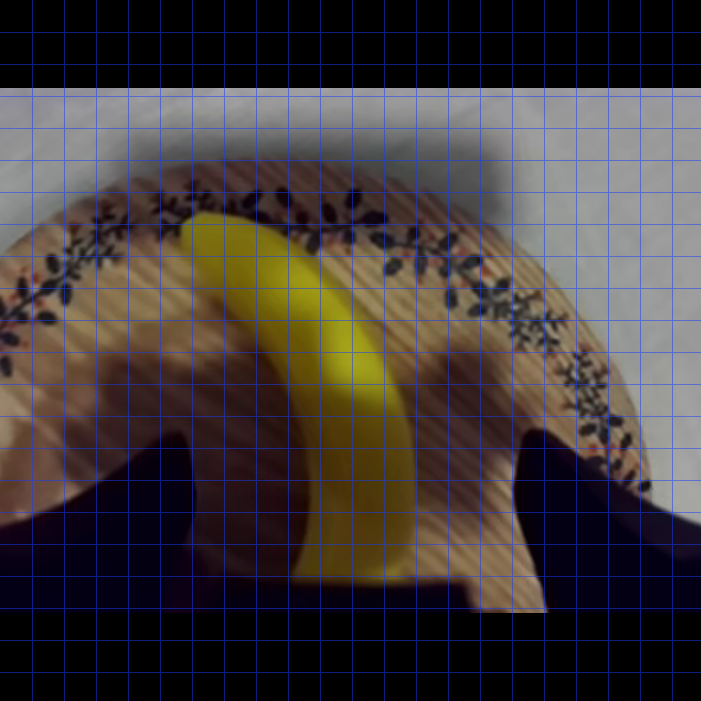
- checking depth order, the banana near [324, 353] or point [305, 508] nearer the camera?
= banana near [324, 353]
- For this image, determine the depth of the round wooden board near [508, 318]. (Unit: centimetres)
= 18.3
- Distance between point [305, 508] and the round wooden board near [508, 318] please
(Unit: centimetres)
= 9.6
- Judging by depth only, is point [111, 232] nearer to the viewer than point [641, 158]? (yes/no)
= Yes
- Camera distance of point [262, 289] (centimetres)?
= 15.1
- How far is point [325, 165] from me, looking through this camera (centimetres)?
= 17.1
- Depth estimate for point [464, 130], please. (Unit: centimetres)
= 19.0
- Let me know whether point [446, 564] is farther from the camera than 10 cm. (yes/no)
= Yes
